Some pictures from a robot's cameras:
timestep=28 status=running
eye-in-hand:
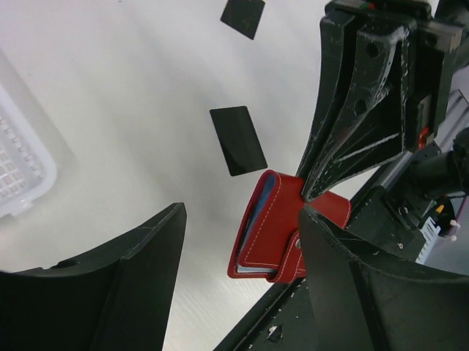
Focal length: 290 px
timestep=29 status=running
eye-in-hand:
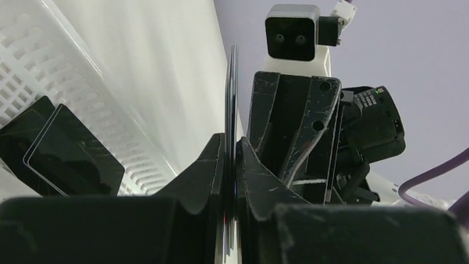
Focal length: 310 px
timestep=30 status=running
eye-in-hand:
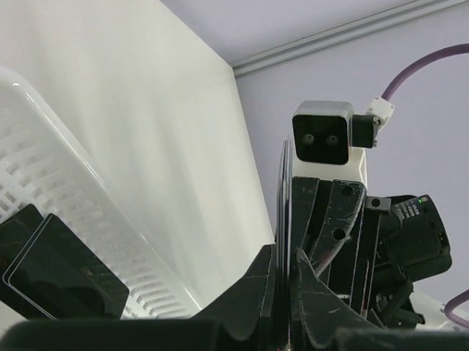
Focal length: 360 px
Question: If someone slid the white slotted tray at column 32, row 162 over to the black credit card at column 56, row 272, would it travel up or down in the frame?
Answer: down

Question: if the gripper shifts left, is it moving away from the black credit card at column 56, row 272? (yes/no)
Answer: no

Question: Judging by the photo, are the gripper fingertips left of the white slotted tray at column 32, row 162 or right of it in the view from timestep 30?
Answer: right

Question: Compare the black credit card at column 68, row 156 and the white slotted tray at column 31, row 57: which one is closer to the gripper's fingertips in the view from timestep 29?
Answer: the black credit card

